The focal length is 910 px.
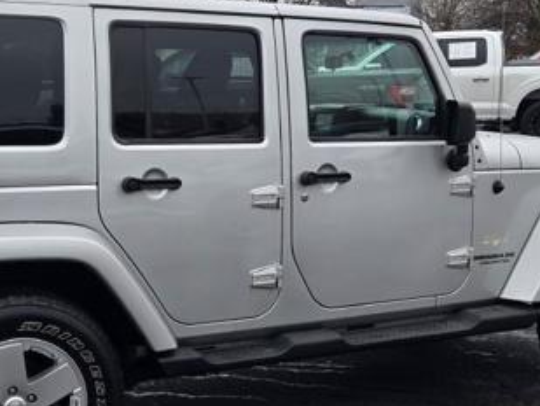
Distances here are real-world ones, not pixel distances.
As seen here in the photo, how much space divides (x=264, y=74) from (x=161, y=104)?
1.57 feet

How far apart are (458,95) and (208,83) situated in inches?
51.6

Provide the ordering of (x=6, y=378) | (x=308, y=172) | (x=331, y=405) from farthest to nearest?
(x=331, y=405)
(x=308, y=172)
(x=6, y=378)

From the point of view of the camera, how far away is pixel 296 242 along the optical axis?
3.78 m

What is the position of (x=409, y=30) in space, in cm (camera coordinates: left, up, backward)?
(-63, 78, -423)

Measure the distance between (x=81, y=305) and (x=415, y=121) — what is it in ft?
5.62

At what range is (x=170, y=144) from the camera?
349 centimetres

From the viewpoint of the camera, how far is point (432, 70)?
4254mm

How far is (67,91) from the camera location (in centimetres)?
328

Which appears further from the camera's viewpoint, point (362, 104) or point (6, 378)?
point (362, 104)

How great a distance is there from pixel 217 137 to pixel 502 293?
1673 millimetres

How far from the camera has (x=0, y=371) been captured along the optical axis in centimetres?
311

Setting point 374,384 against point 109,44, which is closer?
point 109,44

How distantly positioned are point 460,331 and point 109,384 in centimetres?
164

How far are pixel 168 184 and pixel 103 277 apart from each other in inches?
17.1

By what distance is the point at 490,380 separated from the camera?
492 centimetres

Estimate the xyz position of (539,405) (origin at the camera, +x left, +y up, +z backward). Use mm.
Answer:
(-1296, -979, -4543)

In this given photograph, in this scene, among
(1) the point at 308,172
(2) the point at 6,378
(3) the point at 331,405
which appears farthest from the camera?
(3) the point at 331,405

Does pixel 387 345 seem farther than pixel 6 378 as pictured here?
Yes

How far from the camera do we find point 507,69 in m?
16.1

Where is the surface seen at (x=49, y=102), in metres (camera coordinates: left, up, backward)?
(0.80, 0.37, -3.26)

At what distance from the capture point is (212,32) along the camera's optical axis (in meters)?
3.65

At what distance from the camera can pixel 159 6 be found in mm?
3538
